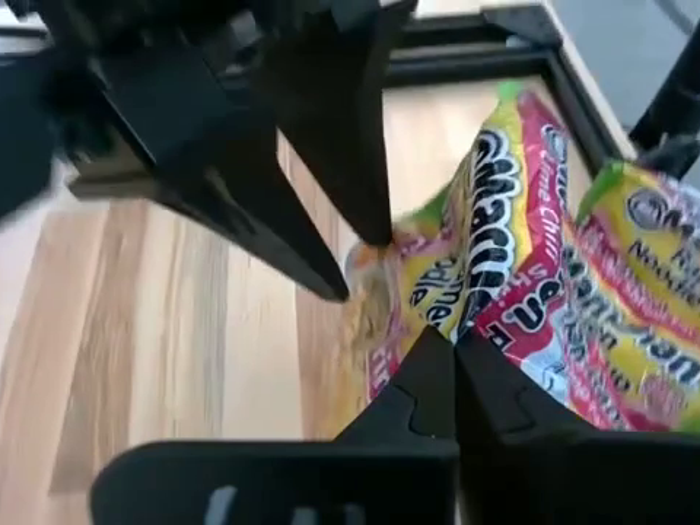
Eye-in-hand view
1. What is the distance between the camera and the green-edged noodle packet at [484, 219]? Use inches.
4.6 in
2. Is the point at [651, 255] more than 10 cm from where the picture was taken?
yep
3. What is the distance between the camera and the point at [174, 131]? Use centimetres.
9.9 cm
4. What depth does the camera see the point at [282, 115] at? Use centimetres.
16.6 cm
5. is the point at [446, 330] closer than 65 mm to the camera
nope
